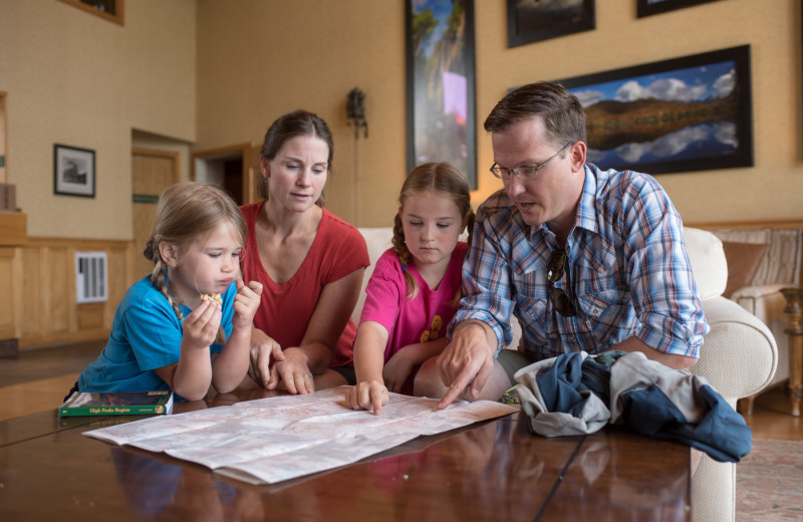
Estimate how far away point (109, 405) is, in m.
1.091
